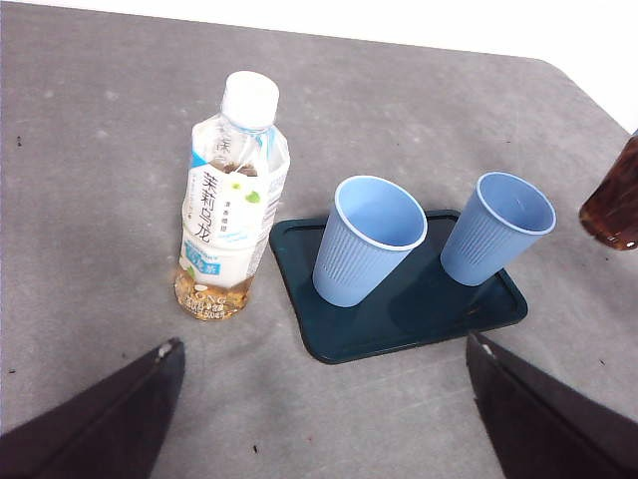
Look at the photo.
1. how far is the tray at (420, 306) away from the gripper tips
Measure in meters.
about 0.352 m
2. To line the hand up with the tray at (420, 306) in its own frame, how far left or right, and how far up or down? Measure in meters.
right 0.094 m and down 0.154 m
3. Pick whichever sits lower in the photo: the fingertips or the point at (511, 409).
the point at (511, 409)
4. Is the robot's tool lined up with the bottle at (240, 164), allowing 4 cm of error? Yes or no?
no
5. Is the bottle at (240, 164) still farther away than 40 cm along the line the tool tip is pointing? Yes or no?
no
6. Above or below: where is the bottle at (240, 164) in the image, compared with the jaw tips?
above
